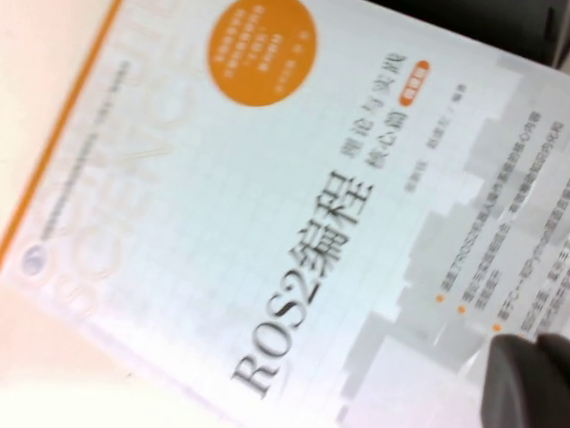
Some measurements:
Say the depth of the spot at pixel (130,278). Tell me briefly.
=> 0.30 metres, roughly.
Are the camera and the spot at pixel (325,61) less than 0.7 metres apart?
=> Yes
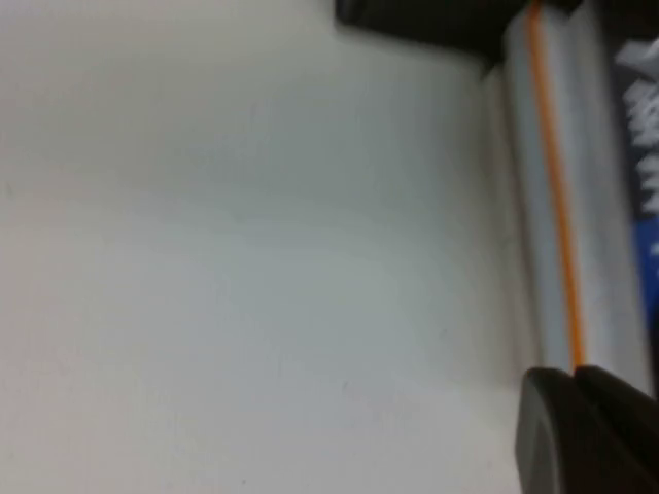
Say the depth of the spot at pixel (516,314). Tell me briefly.
=> 0.31 metres, roughly.
Are the camera and the spot at pixel (129,226) less than 0.15 metres apart?
=> No
